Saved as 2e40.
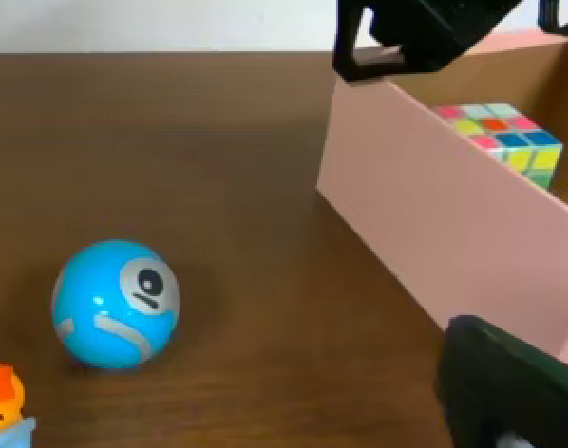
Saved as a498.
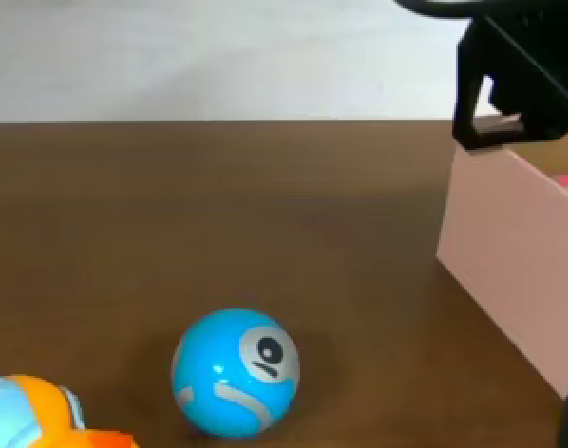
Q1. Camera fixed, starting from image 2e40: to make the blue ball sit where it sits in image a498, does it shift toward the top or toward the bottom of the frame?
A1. toward the bottom

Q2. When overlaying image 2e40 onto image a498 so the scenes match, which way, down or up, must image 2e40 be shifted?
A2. down

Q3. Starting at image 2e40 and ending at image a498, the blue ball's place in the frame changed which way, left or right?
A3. right

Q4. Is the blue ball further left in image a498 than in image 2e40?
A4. no

